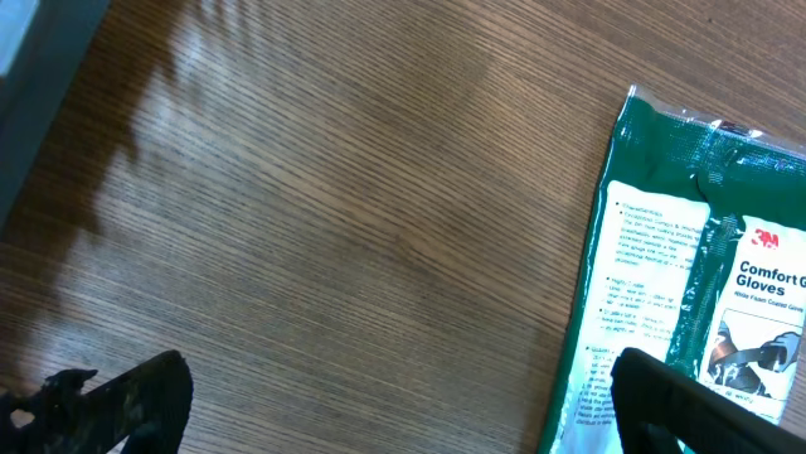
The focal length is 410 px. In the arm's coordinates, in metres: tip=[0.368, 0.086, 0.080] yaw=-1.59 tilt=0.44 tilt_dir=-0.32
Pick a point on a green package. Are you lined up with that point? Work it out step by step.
Green package: pixel (693, 283)
Spot straight below the gripper: (373, 293)
Offset right in the picture ~ 0.160 m
Offset up in the picture ~ 0.003 m
Picture right, in the arm's axes = (cos(yaw), sin(yaw)) = (cos(-1.59), sin(-1.59)) = (-0.019, -1.000)
Picture up, in the arm's axes = (-sin(yaw), cos(yaw)) = (1.000, -0.019)
Move = offset right * picture right + offset up * picture up = 0.160 * (-0.019, -1.000) + 0.003 * (1.000, -0.019) = (0.000, -0.160) m
New position = tip + move = (0.368, 0.086) + (0.000, -0.160) = (0.368, -0.074) m
Length of the move = sqrt(0.000**2 + (-0.160)**2) = 0.160 m
Lined up (within 0.02 m)? 0.160 >= 0.02, so no
